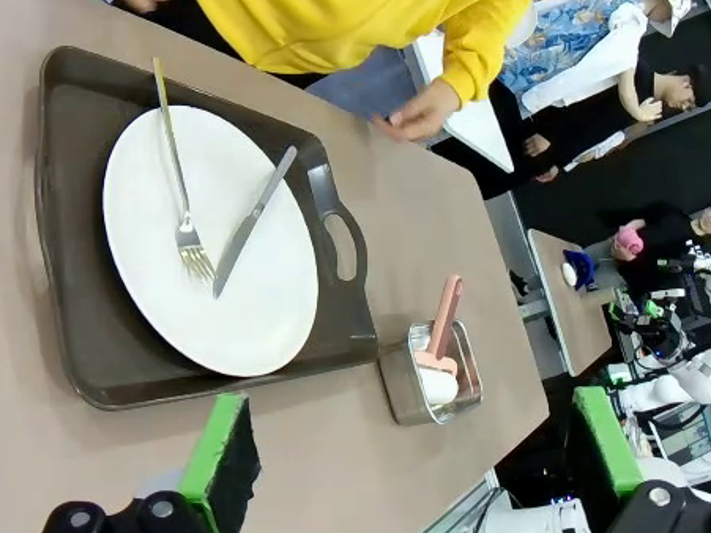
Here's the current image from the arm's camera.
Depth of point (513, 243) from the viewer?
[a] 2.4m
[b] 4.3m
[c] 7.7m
a
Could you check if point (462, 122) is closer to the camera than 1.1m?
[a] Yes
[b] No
b
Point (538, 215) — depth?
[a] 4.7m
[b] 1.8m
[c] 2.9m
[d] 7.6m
a
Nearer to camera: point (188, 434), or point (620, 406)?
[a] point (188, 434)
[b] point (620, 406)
a
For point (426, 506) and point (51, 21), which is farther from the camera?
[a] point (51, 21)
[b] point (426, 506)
b
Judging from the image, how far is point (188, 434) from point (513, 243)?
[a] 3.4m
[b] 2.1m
b
